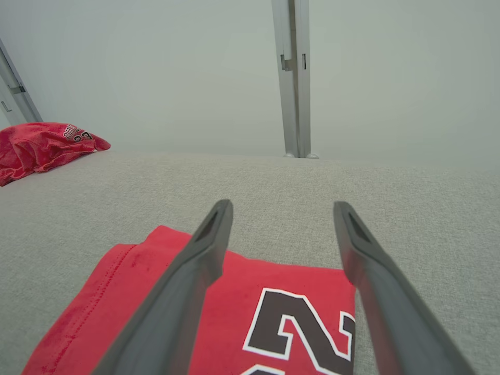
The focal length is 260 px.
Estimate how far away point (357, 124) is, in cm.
67.2
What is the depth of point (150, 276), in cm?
20.8
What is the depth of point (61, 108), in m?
0.92
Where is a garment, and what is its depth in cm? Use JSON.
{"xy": [32, 147], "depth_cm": 49.0}
